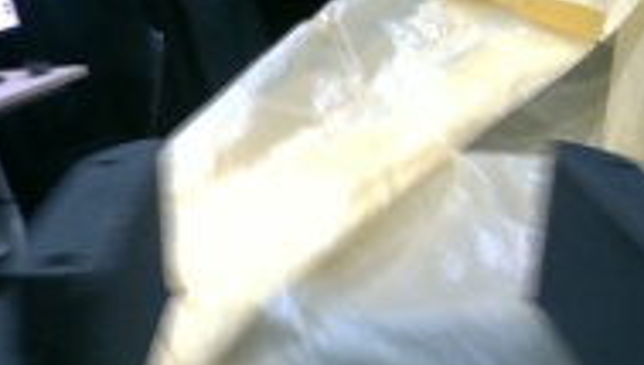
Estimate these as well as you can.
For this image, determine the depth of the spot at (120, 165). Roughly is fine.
4 inches
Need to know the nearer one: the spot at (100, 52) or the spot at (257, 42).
The spot at (257, 42)
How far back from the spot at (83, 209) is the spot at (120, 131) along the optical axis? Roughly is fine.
88 inches
